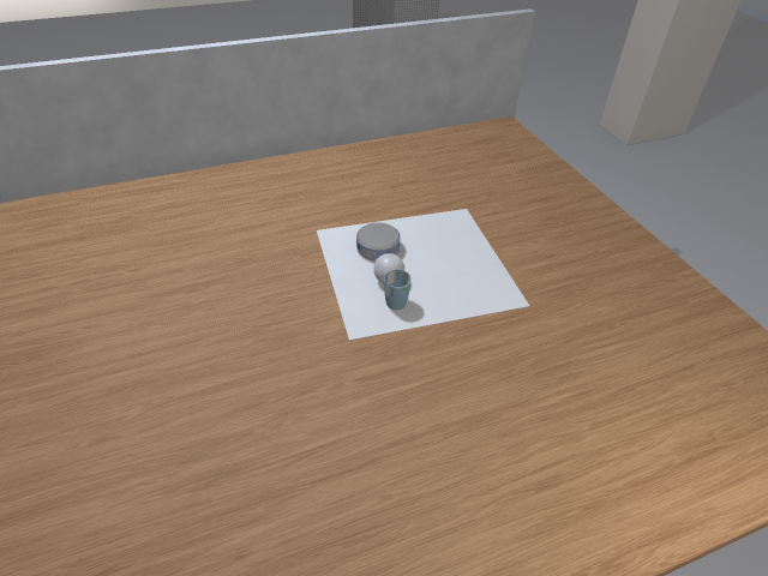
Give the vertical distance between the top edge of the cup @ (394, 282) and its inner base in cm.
6 centimeters.
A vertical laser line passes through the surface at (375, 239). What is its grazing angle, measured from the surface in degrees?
90 degrees.
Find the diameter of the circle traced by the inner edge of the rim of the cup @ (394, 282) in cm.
4 centimeters.
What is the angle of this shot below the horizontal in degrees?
43 degrees.
